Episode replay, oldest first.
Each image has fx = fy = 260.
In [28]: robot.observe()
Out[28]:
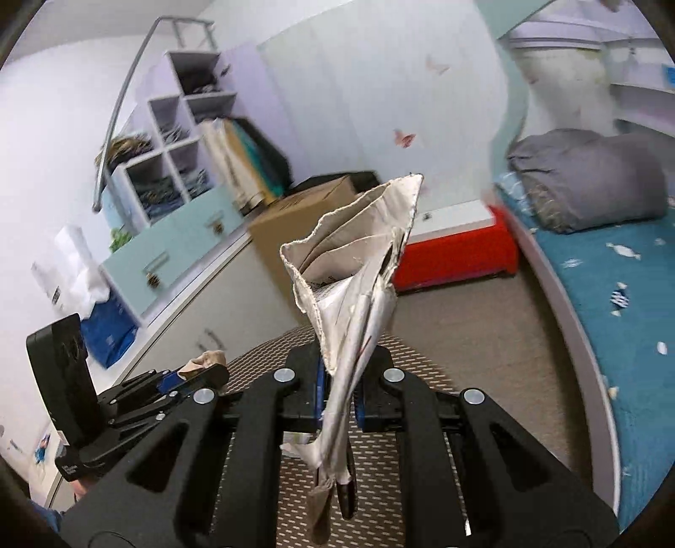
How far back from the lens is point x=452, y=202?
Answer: The depth of point x=452, y=202 is 1.5 meters.
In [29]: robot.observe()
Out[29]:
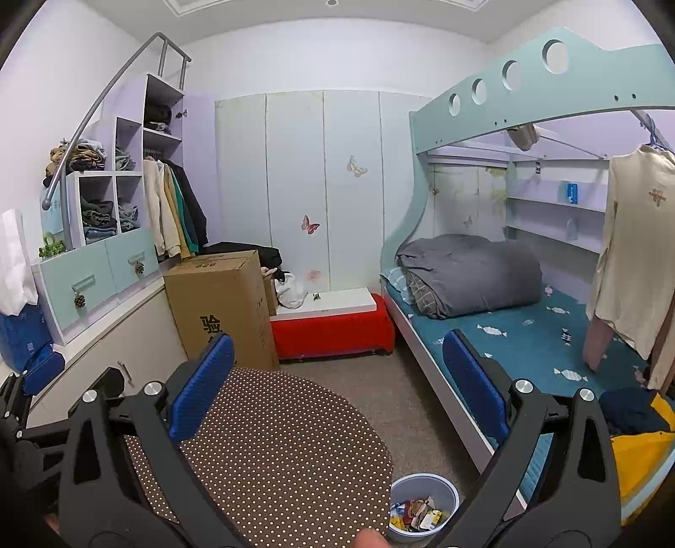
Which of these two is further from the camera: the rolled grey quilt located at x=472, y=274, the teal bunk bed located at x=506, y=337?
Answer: Comparing how far the rolled grey quilt located at x=472, y=274 and the teal bunk bed located at x=506, y=337 are from the camera, the farther is the rolled grey quilt.
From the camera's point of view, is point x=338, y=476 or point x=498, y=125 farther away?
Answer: Comparing how far point x=498, y=125 and point x=338, y=476 are from the camera, the farther is point x=498, y=125.
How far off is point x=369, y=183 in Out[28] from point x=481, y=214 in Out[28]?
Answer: In the real scene, point x=481, y=214 in Out[28] and point x=369, y=183 in Out[28] are separated by 0.7 meters, point to point.
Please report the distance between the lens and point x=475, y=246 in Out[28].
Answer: The picture puts point x=475, y=246 in Out[28] at a depth of 1.3 meters.
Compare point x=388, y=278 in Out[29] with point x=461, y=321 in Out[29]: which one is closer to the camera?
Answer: Between point x=388, y=278 in Out[29] and point x=461, y=321 in Out[29], the lens is nearest to point x=461, y=321 in Out[29].
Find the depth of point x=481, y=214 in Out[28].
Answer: Point x=481, y=214 in Out[28] is at a depth of 1.3 meters.
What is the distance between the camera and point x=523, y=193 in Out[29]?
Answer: Point x=523, y=193 in Out[29] lies at roughly 1.6 meters from the camera.
